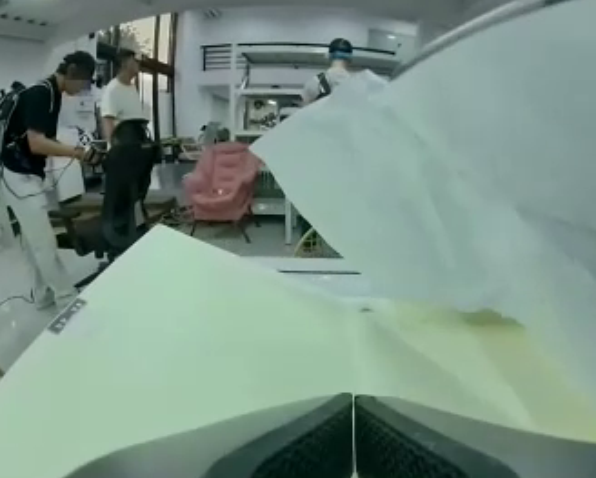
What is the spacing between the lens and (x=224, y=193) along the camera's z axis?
2.545 metres

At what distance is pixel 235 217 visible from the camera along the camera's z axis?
2509 mm

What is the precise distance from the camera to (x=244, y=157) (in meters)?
2.697

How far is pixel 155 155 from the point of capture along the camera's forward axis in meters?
1.621

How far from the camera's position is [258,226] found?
2.950 metres

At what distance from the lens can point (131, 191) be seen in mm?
1524

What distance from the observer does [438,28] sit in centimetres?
254.9
